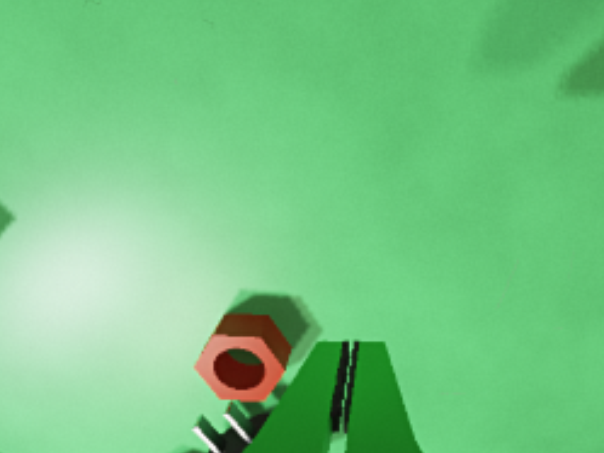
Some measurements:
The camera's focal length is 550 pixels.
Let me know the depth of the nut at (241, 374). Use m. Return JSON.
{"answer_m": 0.192}

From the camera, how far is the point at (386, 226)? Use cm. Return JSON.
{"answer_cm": 16.9}

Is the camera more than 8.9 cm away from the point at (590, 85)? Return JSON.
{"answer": true}

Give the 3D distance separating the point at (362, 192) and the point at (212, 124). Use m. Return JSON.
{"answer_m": 0.047}

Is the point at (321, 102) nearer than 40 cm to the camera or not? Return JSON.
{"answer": true}

